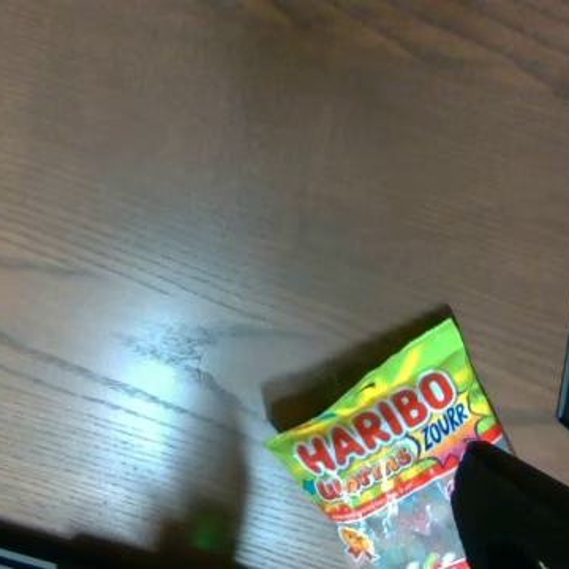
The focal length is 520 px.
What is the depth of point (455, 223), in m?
0.321
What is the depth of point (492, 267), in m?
0.324
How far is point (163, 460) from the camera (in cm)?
36.4
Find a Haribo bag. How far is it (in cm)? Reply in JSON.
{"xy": [370, 457], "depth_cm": 32.5}
